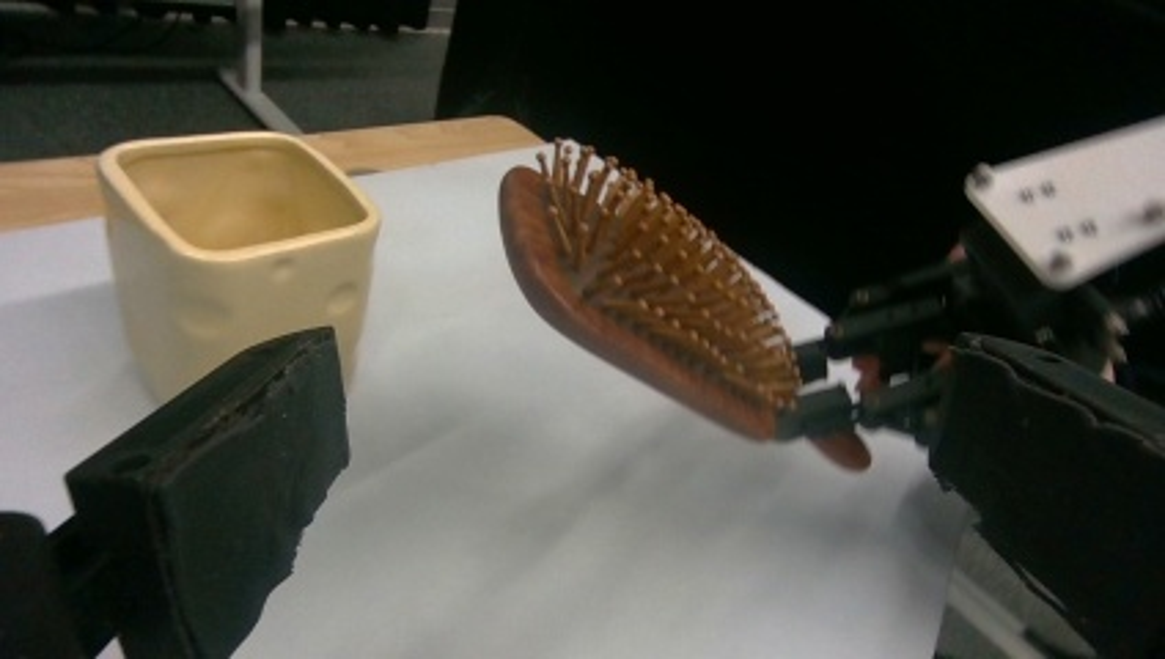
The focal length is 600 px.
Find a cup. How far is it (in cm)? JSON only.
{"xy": [240, 221], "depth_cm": 28.1}
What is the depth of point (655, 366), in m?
0.190
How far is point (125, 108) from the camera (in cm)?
142.9
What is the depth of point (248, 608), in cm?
6.9
